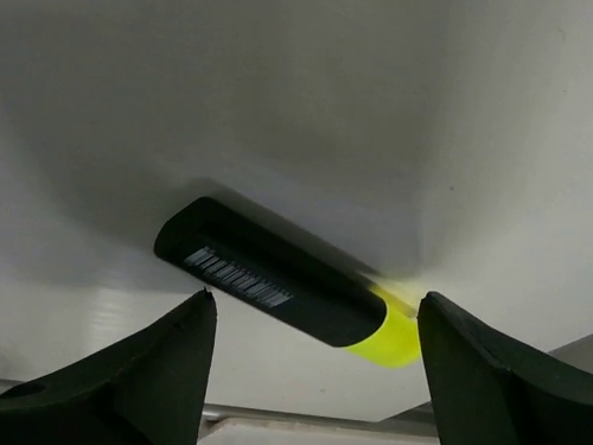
**Give an estimate of the distance between the black marker located at (263, 272) and the spot at pixel (469, 338). Answer in centimeters.**
That's roughly 5.5 cm.

**Between the black marker located at (263, 272) and the spot at pixel (374, 418), which is further from where the shot was taken?**
My answer is the spot at pixel (374, 418).

**Which lies at the greater depth: the spot at pixel (173, 210) or the spot at pixel (34, 332)?**
That's the spot at pixel (34, 332).

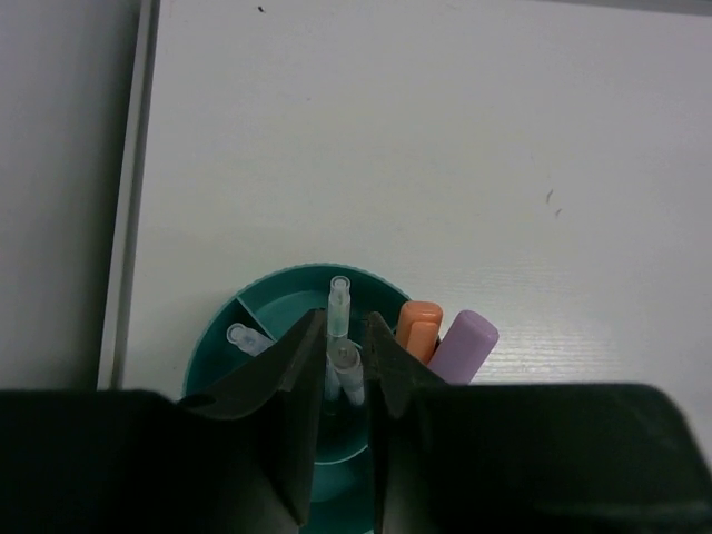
**Give an estimate of the distance between the spot at pixel (384, 137) and the orange highlighter located at (418, 328). Answer in centimeters.**
That's roughly 21.2 cm.

**Between the spot at pixel (643, 100) and the orange highlighter located at (418, 328), which is further from where the shot was taken?**
My answer is the spot at pixel (643, 100).

**Which lies at the greater depth: the spot at pixel (571, 265) or the spot at pixel (656, 47)?**
That's the spot at pixel (656, 47).

